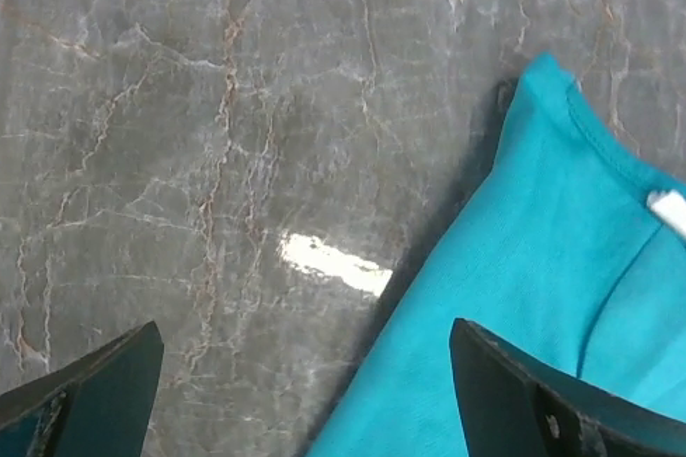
1. Give the lateral move that would center the gripper on the white tag.
Right 17.3 centimeters
2. Give the lateral move that would center the gripper on the fabric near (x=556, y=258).
Right 10.7 centimeters
3. I'd like the distance from the camera to the white tag.
25.7 centimeters
4. How far must the jaws travel forward to reach the level of the fabric?
7.0 centimeters
